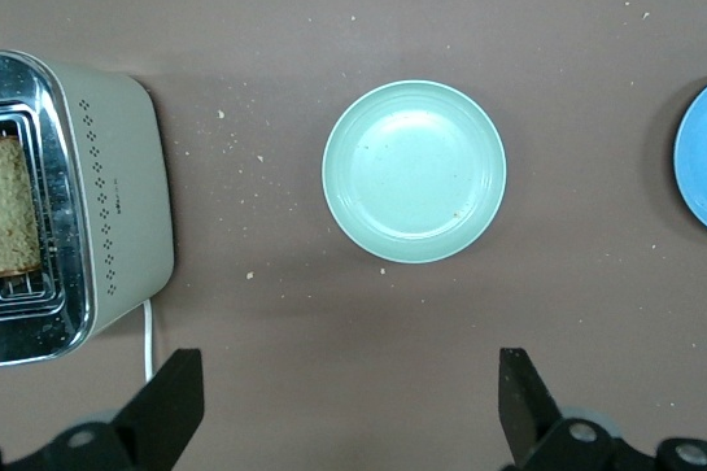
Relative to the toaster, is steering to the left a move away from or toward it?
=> toward
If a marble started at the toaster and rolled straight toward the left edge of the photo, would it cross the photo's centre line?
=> no
